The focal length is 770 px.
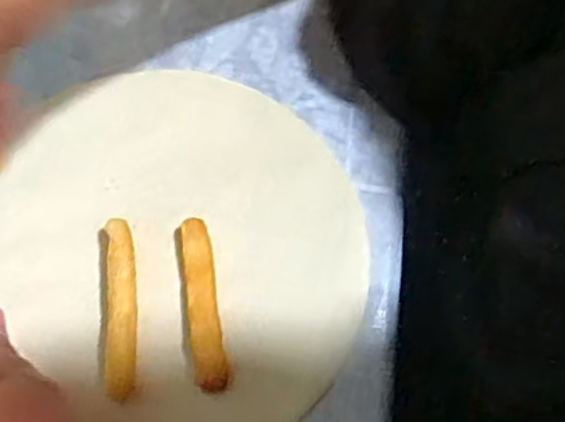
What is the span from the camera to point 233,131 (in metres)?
0.366

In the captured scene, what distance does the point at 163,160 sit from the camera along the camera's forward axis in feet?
1.174

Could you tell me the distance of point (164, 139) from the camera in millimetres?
362

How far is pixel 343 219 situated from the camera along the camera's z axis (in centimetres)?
34.9

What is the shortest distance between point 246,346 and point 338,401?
0.145ft

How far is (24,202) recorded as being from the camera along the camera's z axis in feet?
1.146

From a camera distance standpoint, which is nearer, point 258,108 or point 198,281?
point 198,281

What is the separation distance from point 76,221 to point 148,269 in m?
0.041

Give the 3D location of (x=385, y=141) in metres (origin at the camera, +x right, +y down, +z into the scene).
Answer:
(0.048, -0.033, 0.367)

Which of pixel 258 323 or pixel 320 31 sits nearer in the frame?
pixel 258 323

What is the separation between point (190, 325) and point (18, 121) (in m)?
0.132

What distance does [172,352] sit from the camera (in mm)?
324

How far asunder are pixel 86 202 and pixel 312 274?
107mm

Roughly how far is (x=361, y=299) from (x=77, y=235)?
0.423 ft

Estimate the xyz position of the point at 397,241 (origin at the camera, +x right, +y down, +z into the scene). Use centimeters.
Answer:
(5.1, 1.3, 34.7)

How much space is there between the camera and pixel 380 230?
1.141ft

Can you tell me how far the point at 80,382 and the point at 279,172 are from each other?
12.8cm

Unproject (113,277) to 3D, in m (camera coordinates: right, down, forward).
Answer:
(-0.071, 0.028, 0.322)

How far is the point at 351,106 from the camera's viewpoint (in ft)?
1.221

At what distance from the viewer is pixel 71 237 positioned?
344 millimetres
